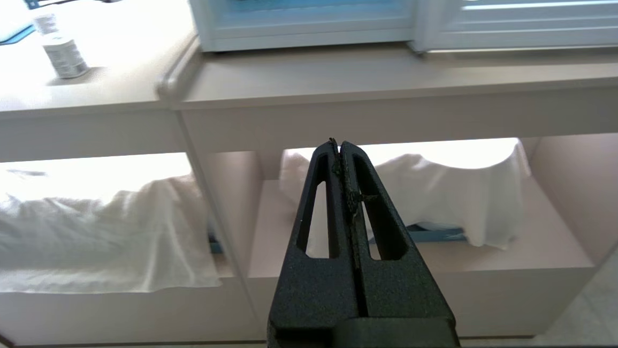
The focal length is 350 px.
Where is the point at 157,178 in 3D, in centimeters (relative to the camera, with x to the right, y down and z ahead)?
(-35.1, 0.9, 80.2)

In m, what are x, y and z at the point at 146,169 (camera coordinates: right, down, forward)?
(-0.389, -0.011, 0.831)

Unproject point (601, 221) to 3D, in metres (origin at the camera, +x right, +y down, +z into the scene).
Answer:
(0.657, 0.107, 0.771)

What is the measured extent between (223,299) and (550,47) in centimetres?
88.3

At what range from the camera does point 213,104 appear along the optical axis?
1.662 feet

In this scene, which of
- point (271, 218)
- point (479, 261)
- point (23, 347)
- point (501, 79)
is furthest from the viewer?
point (23, 347)

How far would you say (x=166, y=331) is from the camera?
105.6 centimetres

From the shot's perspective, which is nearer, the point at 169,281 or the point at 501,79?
the point at 501,79

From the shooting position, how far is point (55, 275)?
0.880m

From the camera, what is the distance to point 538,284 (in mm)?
861

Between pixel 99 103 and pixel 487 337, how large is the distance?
1205 mm

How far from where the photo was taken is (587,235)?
818mm

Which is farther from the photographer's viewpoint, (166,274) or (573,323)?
(573,323)

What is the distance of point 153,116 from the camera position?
0.530 meters

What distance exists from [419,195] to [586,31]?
408mm

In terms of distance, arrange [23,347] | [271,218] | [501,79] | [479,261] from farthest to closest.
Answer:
[23,347] > [271,218] > [479,261] > [501,79]

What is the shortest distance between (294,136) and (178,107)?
0.178 meters

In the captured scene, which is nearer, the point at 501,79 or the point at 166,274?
the point at 501,79

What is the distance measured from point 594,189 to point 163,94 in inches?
36.33

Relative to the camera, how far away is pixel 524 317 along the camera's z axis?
982 millimetres

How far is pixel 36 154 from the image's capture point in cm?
57.7

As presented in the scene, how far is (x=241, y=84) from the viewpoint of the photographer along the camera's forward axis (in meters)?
0.528

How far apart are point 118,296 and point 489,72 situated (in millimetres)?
978
